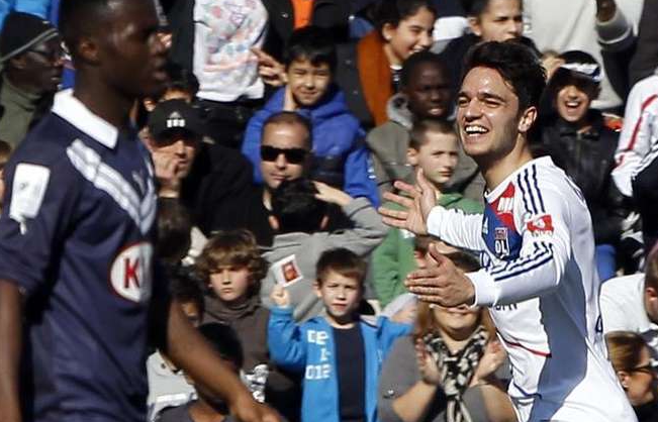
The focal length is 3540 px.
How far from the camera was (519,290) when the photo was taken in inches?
440

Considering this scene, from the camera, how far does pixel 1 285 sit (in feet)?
31.2

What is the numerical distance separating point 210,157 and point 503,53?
22.2ft

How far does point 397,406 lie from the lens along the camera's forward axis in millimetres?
16265

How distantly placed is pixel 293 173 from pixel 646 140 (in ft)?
7.89

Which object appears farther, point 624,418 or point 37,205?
point 624,418

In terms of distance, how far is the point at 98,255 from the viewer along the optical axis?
32.3 ft

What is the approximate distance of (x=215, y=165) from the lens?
19364 mm

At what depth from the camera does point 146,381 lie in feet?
33.7

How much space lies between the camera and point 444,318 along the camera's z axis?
16294 mm

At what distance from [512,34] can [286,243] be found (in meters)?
3.11

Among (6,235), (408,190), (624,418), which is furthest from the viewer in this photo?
(408,190)

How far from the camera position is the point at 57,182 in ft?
31.7

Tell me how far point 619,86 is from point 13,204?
1275 cm

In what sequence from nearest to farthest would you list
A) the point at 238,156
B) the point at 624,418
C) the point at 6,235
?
the point at 6,235 → the point at 624,418 → the point at 238,156

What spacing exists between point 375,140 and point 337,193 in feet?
2.64

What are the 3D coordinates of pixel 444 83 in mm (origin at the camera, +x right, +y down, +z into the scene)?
(642, -712, 19730)

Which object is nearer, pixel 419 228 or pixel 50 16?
pixel 419 228

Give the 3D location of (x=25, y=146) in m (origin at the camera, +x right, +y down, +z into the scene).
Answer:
(-0.84, -0.18, 9.82)

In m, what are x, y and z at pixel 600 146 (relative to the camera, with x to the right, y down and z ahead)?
(1.54, -0.36, 20.10)

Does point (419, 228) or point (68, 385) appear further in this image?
point (419, 228)

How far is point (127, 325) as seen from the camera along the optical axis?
397 inches

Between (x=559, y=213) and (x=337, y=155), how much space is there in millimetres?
8152
